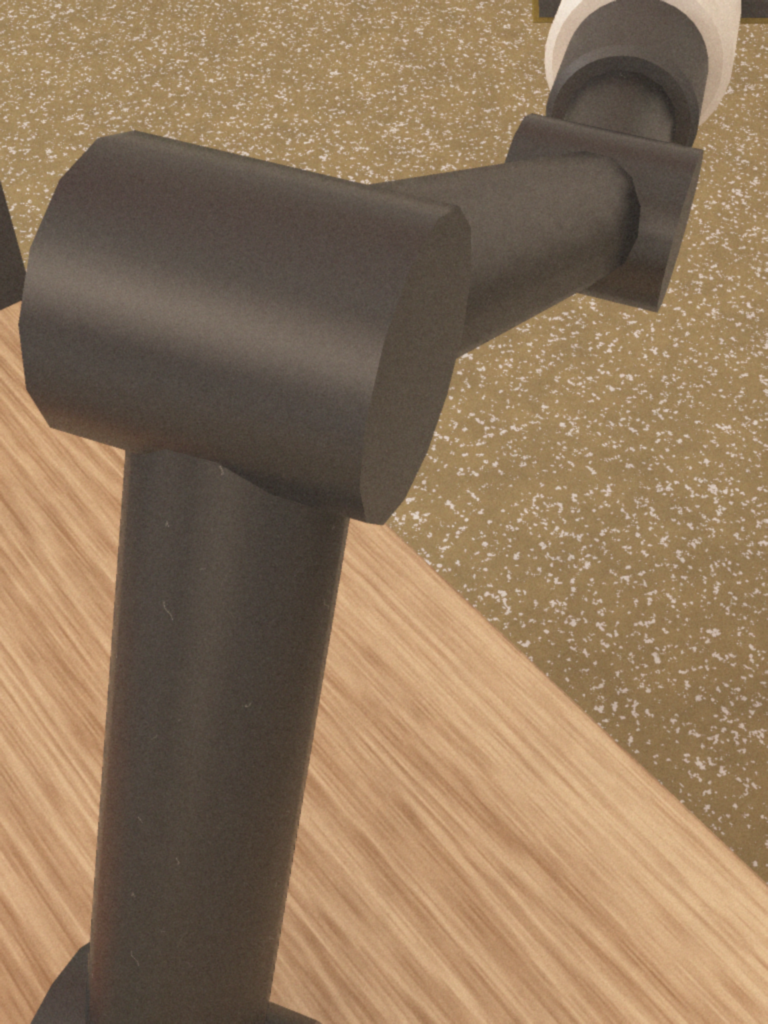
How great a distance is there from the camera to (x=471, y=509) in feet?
4.655

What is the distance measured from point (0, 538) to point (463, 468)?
96.4cm

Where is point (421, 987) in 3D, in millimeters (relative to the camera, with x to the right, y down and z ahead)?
(13, 163, 413)

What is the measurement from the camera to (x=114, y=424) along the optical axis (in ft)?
0.680

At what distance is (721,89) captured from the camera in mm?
515

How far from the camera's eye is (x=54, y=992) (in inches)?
11.61

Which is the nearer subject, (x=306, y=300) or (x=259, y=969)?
(x=306, y=300)

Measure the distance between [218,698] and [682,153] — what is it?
27.2 cm

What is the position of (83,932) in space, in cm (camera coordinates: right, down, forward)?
(-10.6, 14.8, 42.4)

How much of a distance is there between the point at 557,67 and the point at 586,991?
0.375 m

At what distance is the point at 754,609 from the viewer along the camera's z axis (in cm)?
133.0

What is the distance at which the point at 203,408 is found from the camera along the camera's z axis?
19.6 centimetres

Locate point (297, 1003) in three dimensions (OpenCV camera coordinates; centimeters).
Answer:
(-2.9, 16.7, 40.9)

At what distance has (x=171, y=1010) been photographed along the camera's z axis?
0.264 m

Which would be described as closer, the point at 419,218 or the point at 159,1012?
the point at 419,218

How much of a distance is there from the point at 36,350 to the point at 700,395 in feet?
4.672

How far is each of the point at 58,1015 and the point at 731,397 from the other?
1.381 metres

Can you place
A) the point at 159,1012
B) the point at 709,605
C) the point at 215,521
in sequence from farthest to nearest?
the point at 709,605, the point at 159,1012, the point at 215,521

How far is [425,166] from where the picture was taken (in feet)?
6.094

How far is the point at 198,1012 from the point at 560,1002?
7.29 inches

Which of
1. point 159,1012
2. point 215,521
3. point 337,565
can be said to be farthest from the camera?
point 159,1012

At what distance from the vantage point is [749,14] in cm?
54.9
